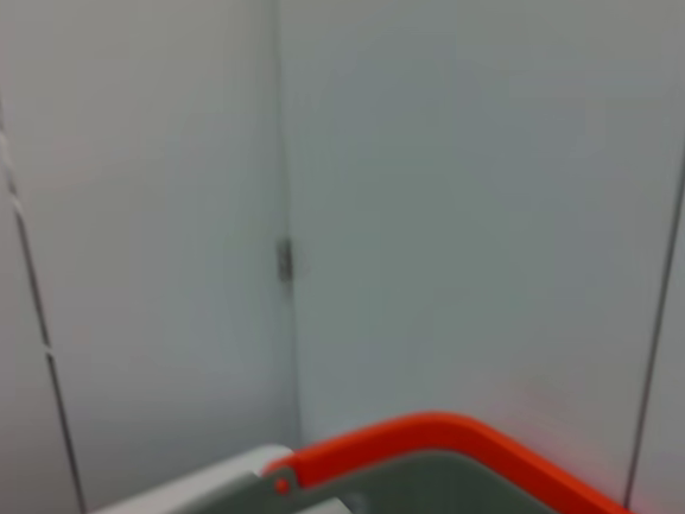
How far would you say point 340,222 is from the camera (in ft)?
2.159

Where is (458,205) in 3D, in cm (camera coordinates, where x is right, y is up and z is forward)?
(8.3, 3.7, 51.3)

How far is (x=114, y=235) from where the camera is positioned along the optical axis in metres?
0.674

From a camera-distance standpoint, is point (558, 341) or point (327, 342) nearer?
point (558, 341)

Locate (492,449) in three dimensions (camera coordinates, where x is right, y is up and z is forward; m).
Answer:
(0.102, -0.131, 0.487)

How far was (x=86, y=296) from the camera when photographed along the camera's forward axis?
2.236 ft

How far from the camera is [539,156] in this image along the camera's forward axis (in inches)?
17.32

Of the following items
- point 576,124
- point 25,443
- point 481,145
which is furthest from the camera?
point 25,443

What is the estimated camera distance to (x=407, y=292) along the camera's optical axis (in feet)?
1.941

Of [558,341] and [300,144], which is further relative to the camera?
[300,144]

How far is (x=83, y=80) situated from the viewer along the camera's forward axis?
0.621m

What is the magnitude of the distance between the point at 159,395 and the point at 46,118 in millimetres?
299

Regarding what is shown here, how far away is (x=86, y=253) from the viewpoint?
26.31 inches

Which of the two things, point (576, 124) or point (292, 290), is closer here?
point (576, 124)

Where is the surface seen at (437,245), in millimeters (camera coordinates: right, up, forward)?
(72, 9, 543)

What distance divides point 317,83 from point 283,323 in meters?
0.274

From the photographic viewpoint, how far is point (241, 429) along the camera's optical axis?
81.2cm

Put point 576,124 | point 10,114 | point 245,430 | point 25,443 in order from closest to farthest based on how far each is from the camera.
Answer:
point 576,124
point 10,114
point 25,443
point 245,430

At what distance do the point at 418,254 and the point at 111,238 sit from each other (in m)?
0.294

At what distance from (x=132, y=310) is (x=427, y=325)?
302 mm

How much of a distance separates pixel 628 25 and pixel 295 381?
556mm

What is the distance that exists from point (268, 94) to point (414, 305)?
0.256 m

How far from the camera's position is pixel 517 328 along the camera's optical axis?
0.487 meters
